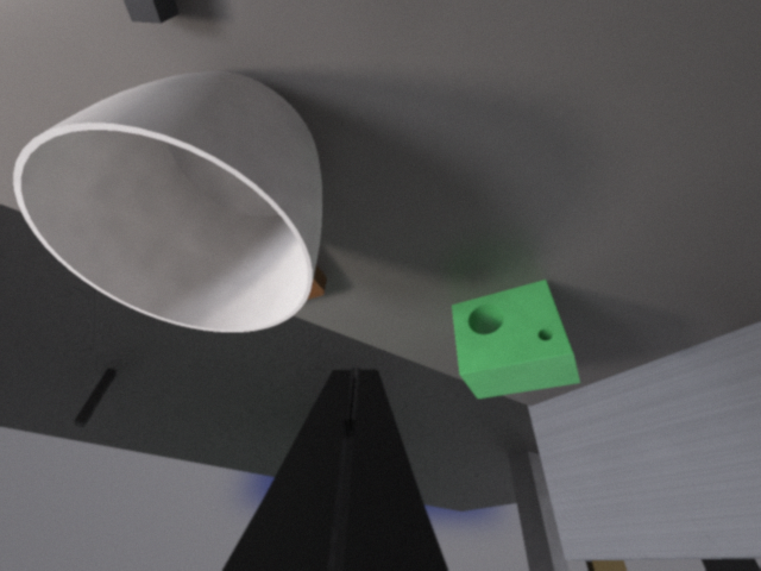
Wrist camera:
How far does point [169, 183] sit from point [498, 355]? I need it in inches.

Approx. 11.4 inches

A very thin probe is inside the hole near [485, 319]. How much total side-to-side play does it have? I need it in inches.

Approx. 1.3 inches

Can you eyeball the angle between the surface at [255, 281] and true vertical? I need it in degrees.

Approx. 5 degrees

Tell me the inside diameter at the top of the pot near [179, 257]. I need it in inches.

Approx. 5.0 inches

